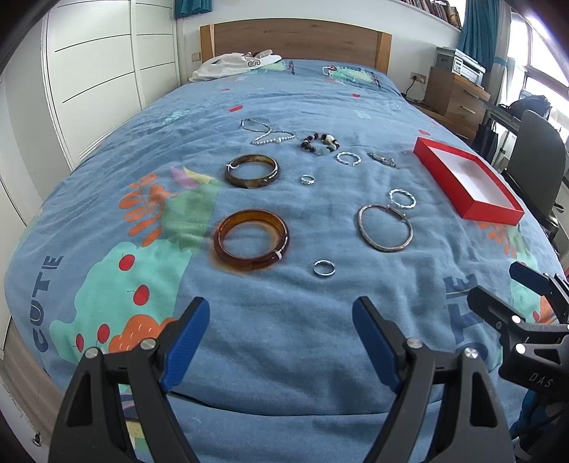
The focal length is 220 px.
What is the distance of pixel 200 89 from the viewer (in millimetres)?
797

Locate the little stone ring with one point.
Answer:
[307,180]

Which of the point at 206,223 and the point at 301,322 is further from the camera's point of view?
the point at 206,223

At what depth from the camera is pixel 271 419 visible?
12.2 cm

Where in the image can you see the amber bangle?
[251,239]

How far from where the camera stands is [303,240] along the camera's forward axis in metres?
0.223

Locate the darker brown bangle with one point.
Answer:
(252, 171)

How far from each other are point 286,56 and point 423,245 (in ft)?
5.947

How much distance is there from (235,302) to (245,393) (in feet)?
0.251

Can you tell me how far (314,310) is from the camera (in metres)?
0.171

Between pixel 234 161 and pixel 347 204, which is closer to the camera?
pixel 347 204

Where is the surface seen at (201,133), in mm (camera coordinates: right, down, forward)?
(-158, -209, 375)

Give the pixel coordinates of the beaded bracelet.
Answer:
(320,142)

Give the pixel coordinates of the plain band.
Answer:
(323, 267)

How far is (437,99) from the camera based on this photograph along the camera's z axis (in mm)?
1236

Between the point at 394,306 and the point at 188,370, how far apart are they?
0.184m

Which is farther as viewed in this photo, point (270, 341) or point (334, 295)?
point (334, 295)

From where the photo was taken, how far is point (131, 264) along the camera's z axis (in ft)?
0.658

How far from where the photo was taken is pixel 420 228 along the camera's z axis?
9.08 inches

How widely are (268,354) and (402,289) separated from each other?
136mm

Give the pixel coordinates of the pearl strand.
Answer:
(265,132)

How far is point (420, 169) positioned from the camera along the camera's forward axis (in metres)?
0.314

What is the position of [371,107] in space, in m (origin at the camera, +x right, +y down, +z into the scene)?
(0.309, -0.451, 0.602)
